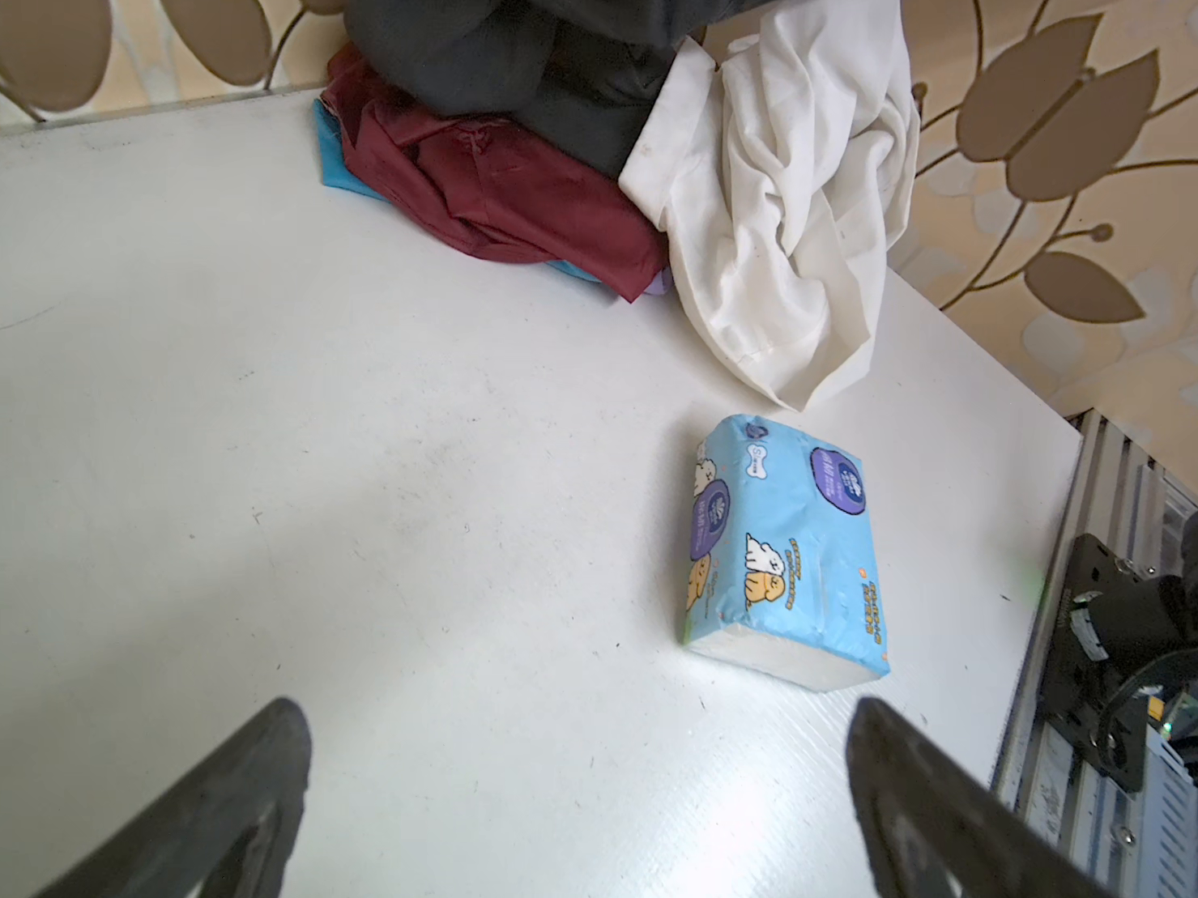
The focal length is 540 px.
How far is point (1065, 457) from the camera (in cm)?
54.8
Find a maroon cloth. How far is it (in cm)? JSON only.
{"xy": [493, 189], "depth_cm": 45.1}
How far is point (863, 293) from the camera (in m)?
0.433
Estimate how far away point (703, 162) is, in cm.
44.3
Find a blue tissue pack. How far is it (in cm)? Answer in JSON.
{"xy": [785, 611], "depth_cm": 28.1}
